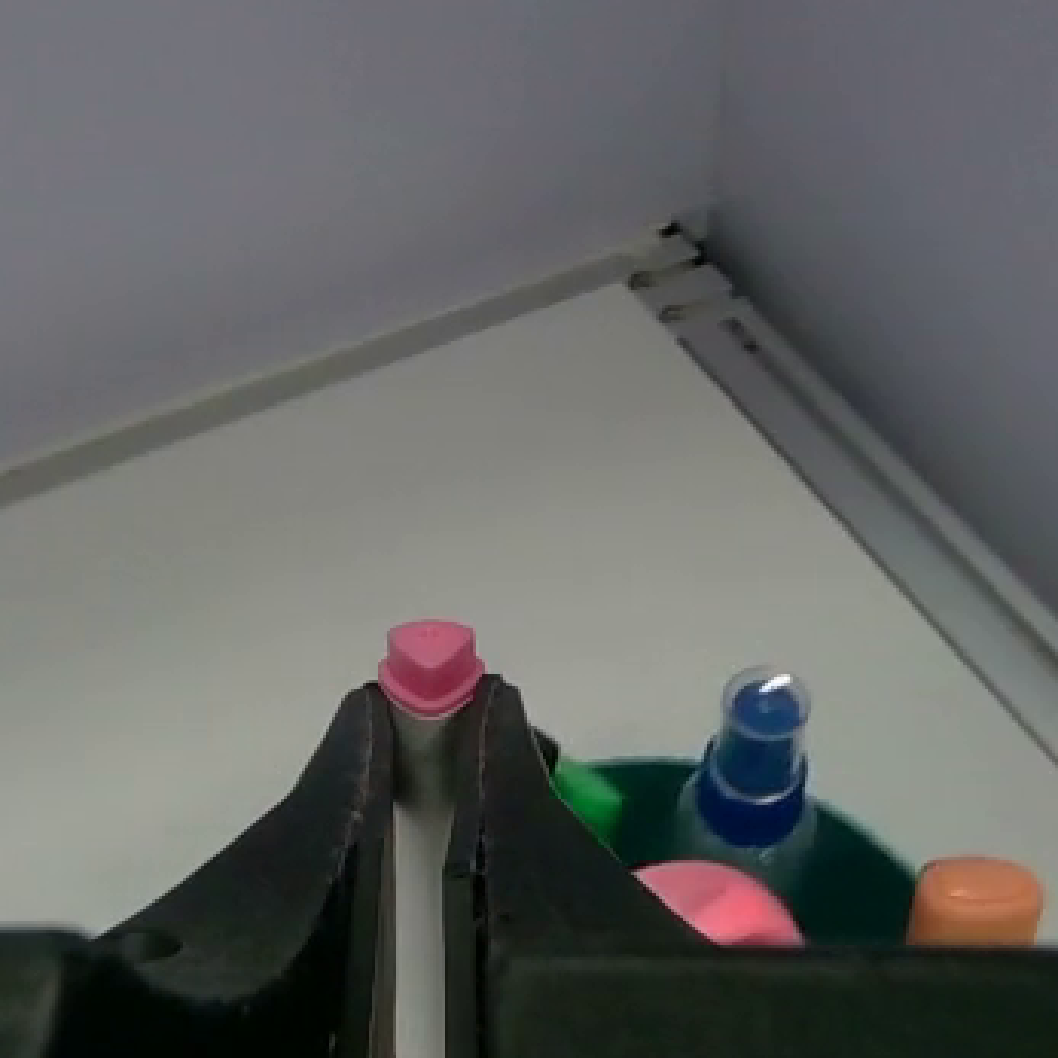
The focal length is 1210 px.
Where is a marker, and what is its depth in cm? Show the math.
Location: (974, 897)
Endpoints: (913, 902), (1041, 902)
Span in pixels = 1041 - 913 = 128 px
True span ≈ 2.3 cm
Distance = focal length · true span / span in pixels = 1210 · 2.3 / 128 = 21.7 cm
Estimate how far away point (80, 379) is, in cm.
52.8
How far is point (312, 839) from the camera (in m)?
0.10
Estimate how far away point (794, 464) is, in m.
0.51
